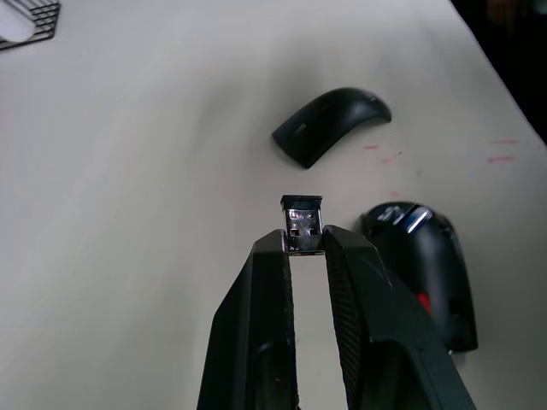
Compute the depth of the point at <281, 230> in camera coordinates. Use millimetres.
101
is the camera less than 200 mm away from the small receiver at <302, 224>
yes
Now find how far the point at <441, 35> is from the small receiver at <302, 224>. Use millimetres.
392
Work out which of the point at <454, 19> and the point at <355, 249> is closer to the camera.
point at <355, 249>
